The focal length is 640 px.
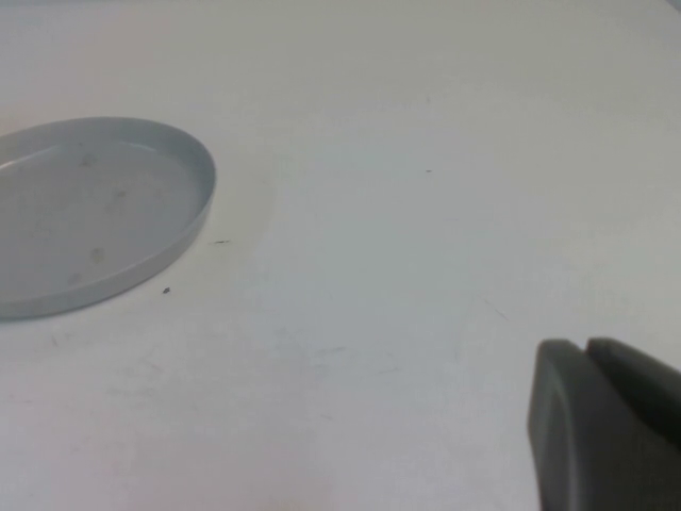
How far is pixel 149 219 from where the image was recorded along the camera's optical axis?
15.77 inches

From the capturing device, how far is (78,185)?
0.431 meters

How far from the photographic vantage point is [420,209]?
408 mm

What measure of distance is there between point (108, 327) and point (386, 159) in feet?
0.734

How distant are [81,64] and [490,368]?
0.479 meters

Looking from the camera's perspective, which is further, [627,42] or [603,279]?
[627,42]

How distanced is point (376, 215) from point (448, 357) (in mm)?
122

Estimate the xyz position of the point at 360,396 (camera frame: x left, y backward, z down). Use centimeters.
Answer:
(-1.0, -29.6, 5.8)

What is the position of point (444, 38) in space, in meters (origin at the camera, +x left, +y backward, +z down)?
(-0.102, -0.625, -0.222)

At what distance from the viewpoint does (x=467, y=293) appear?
348 millimetres

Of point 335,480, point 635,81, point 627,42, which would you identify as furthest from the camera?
point 627,42

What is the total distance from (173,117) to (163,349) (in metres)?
0.250

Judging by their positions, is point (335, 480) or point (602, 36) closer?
point (335, 480)

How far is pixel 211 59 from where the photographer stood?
59.5cm

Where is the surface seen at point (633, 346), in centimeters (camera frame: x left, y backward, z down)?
(-14.3, -31.6, 3.7)

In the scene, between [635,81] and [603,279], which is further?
[635,81]

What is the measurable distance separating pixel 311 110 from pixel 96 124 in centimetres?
16.1

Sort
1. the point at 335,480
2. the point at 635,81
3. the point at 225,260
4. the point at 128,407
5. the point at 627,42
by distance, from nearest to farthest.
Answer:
the point at 335,480 → the point at 128,407 → the point at 225,260 → the point at 635,81 → the point at 627,42

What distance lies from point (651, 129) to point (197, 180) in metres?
0.332

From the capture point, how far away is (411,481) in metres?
0.263

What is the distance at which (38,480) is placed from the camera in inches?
10.48

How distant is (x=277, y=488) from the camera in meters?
0.262

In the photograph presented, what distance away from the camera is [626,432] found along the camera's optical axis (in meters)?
0.086
